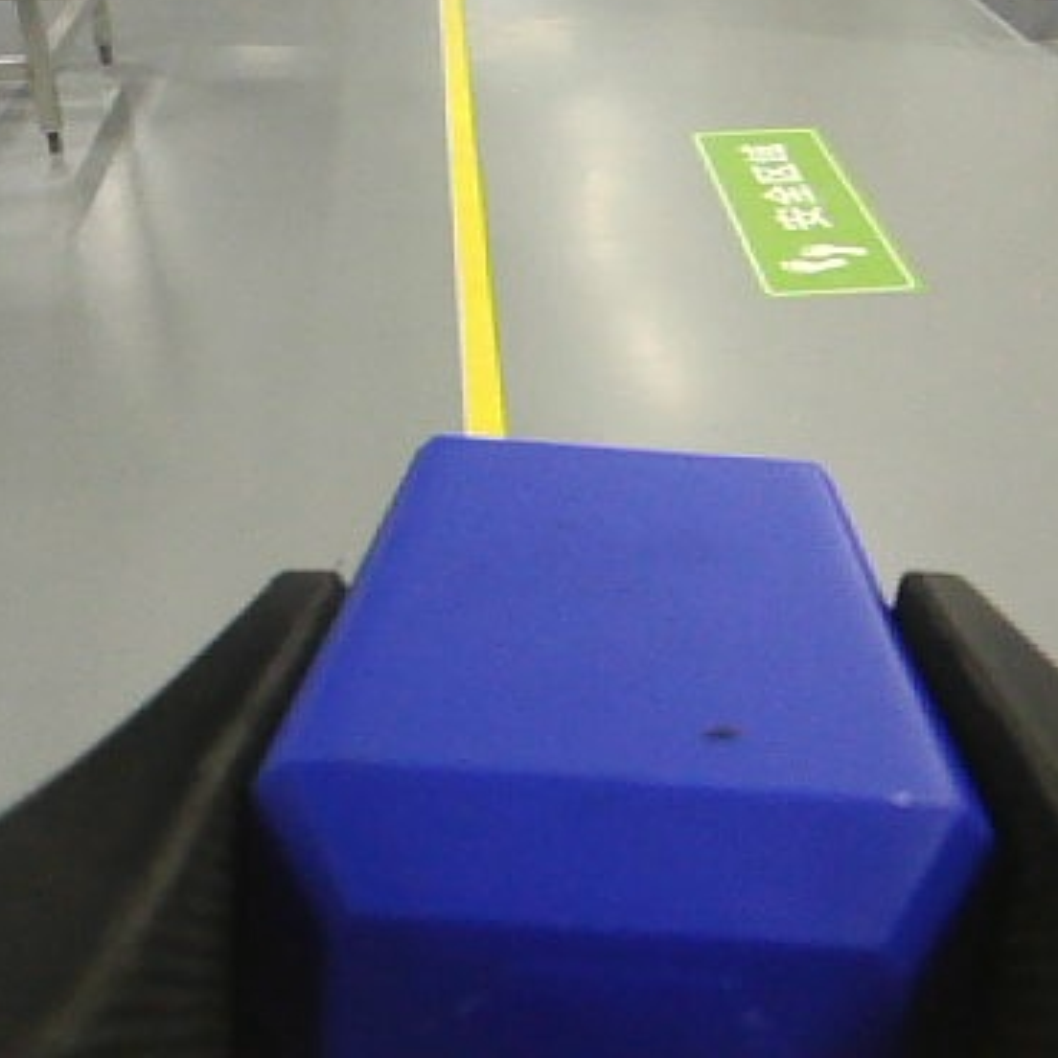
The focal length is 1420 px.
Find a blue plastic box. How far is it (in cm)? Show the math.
Position in the image: (616, 792)
Edges: (271, 748), (950, 748)
Size in the image = 950 - 271 = 679 px
True size ≈ 4.3 cm
Depth = focal length · true size / size in the image = 1420 · 4.3 / 679 = 9.0 cm
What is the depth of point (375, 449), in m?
1.930
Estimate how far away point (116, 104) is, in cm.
308.9
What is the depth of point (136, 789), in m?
0.083
